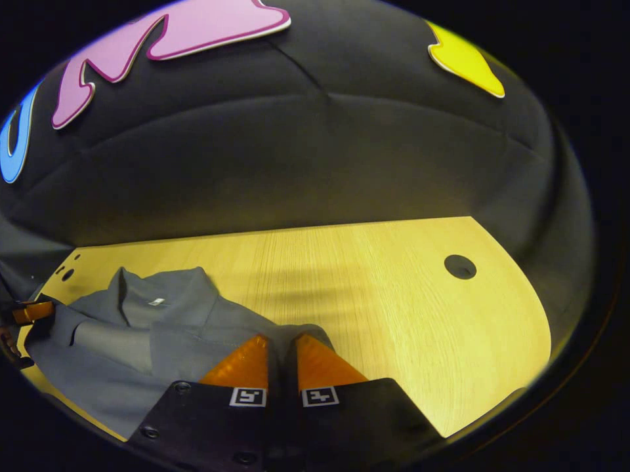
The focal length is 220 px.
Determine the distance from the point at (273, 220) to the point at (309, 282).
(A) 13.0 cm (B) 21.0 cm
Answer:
A
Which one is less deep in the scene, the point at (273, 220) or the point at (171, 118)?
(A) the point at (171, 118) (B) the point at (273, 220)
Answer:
A
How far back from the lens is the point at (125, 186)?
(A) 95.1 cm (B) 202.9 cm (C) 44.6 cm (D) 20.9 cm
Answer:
D
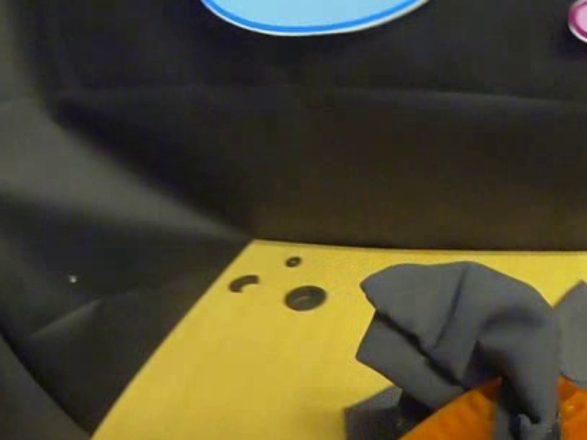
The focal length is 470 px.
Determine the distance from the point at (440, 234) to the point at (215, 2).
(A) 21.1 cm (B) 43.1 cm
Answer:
B
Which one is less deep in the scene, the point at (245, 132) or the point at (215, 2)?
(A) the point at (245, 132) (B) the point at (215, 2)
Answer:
B
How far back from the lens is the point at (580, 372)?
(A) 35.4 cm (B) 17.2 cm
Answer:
A
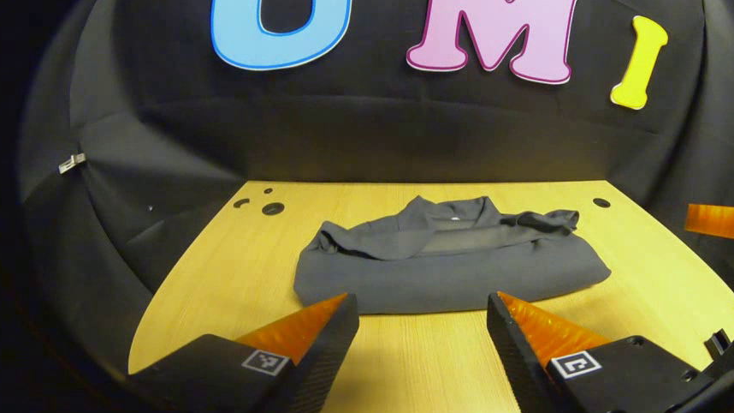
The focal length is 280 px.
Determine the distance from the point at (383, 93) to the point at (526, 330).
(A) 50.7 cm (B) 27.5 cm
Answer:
A
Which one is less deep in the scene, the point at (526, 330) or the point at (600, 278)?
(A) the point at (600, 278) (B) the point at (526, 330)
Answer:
B
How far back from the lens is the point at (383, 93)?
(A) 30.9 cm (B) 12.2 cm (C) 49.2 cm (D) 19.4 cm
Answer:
C
